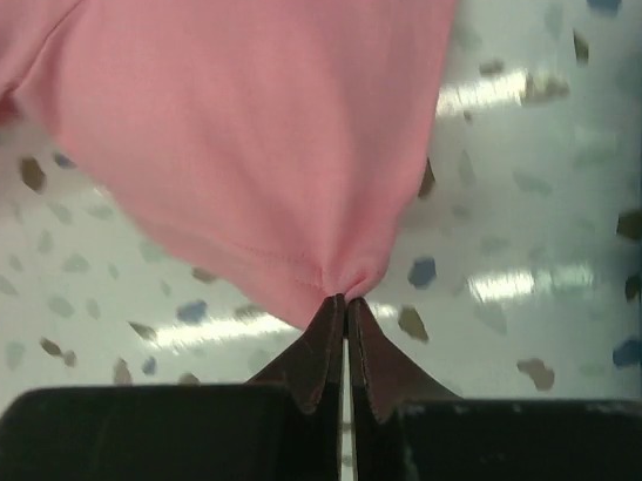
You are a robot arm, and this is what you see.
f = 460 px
The spot at 457,167 is less than 8.2cm from camera, true? No
Which one is farther, camera-wise: the spot at 48,227 or the spot at 283,83? spot at 48,227
What is the distance between the camera and the spot at 301,70 in centimetres? 20.1
